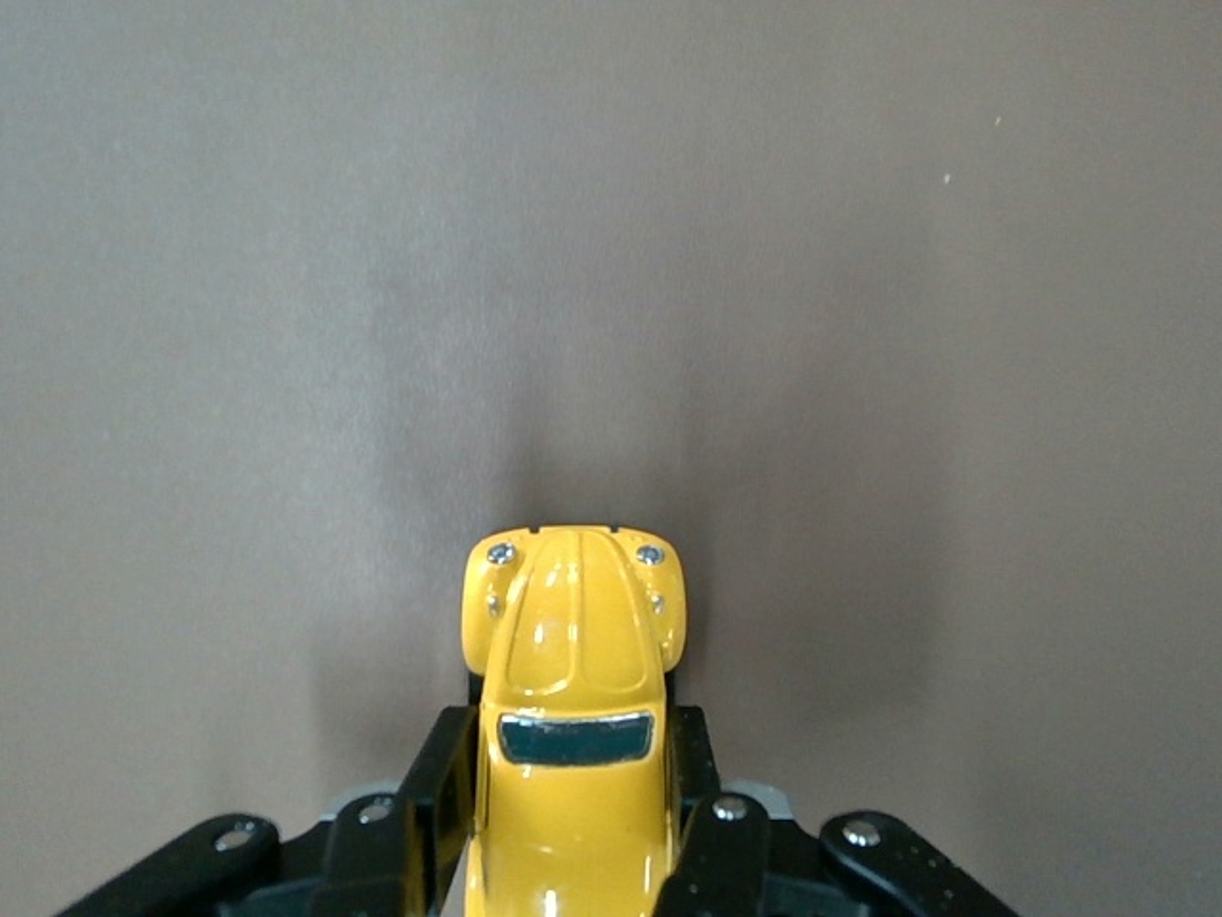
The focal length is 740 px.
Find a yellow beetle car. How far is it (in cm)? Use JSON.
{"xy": [575, 610], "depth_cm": 13.7}
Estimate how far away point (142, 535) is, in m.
0.161
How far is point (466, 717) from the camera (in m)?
0.156
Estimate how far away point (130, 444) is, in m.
0.160
